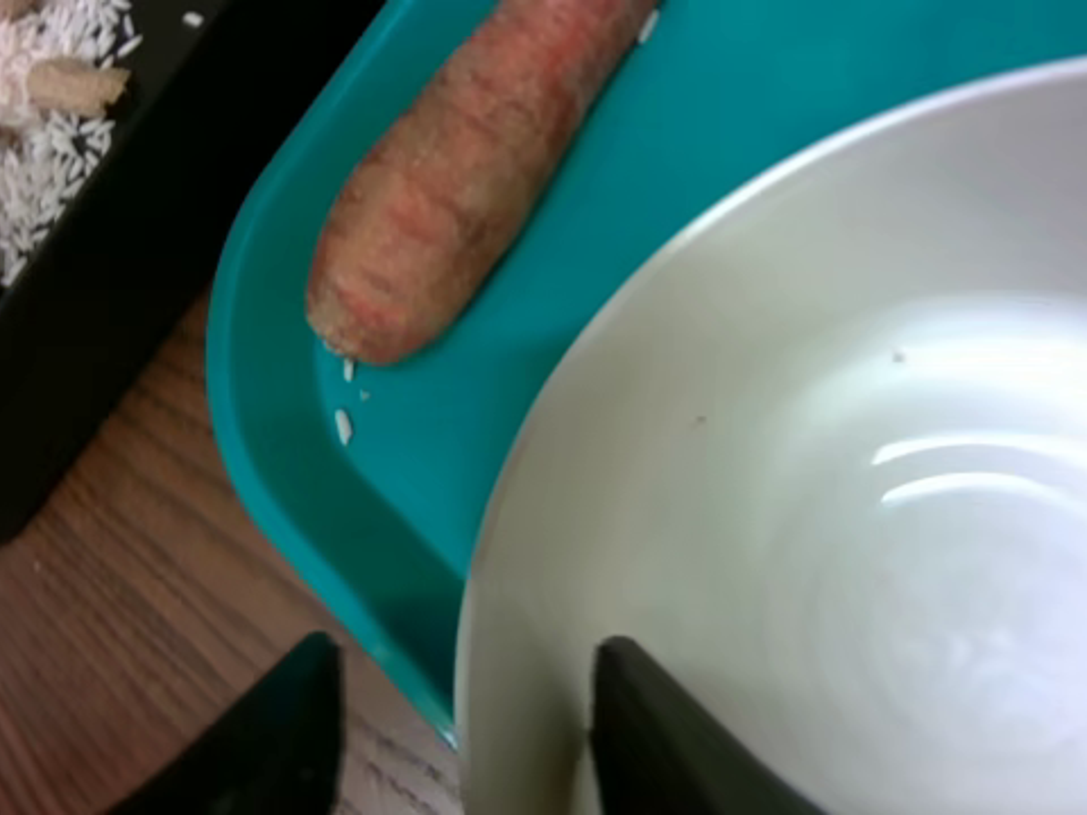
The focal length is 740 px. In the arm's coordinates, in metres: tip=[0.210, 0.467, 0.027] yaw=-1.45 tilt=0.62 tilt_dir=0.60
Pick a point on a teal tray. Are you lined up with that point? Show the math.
Teal tray: at (755, 75)
Spot straight below the gripper: (523, 629)
Offset right in the picture ≈ 0.040 m
Offset up in the picture ≈ 0.092 m
Picture right, in the arm's axes = (cos(yaw), sin(yaw)) = (cos(-1.45), sin(-1.45)) = (0.121, -0.993)
Picture up, in the arm's axes = (-sin(yaw), cos(yaw)) = (0.993, 0.121)
Move = offset right × picture right + offset up × picture up = 0.040 × (0.121, -0.993) + 0.092 × (0.993, 0.121) = (0.096, -0.029) m
Target = tip + move = (0.210, 0.467) + (0.096, -0.029) = (0.306, 0.438) m
Length of the move = √(0.096² + (-0.029)²) = 0.100 m
Lined up (within 0.02 m)? 0.100 ≥ 0.02, so no
